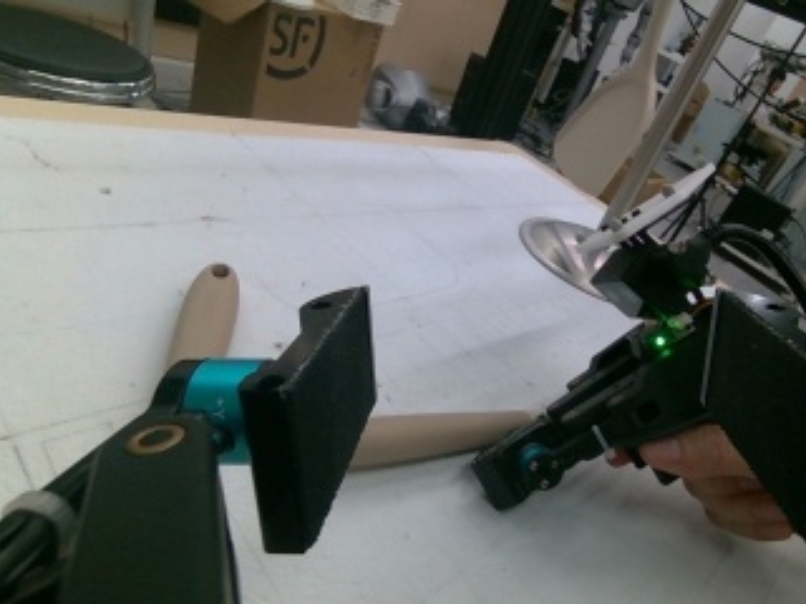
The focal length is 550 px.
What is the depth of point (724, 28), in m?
0.410
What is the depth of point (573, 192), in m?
0.704
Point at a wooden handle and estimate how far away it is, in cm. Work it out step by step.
Position in the image: (434, 434)
Endpoints: (437, 414), (443, 454)
Apparent size = √((443 − 437)² + (454 − 414)²) = 40 px
True size ≈ 1.8 cm
Distance = focal length × true size / apparent size = 550 × 1.8 / 40 = 24.8 cm
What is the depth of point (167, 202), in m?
0.327
